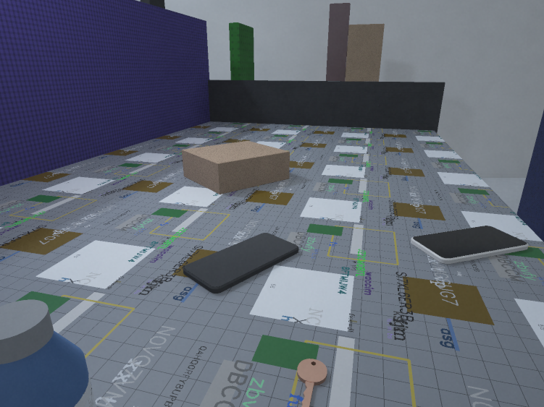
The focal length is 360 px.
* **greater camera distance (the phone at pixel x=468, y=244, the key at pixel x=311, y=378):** phone
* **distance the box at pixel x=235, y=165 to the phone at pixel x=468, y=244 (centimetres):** 42.1
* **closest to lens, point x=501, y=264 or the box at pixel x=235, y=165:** point x=501, y=264
